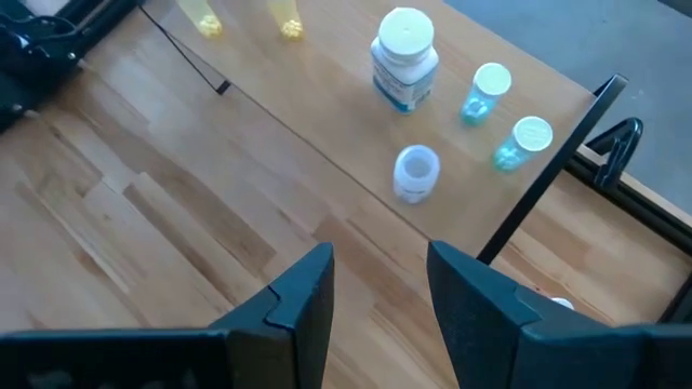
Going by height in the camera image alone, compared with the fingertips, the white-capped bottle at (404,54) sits higher.
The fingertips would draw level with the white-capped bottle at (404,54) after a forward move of 170 mm.
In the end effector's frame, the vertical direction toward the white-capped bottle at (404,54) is up.
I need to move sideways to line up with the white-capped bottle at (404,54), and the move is 26 mm to the right.
